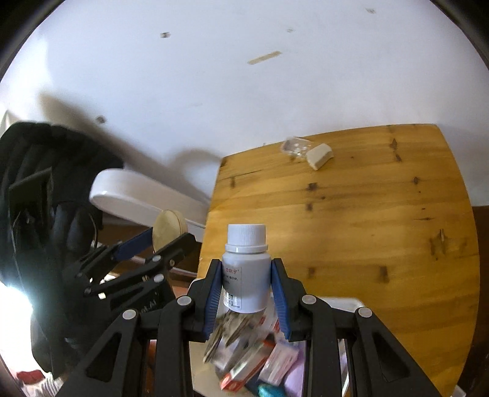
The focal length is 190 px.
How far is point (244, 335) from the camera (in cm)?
27.9
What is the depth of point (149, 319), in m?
0.065
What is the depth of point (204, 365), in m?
0.307
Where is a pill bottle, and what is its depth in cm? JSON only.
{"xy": [246, 266], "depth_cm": 10.4}
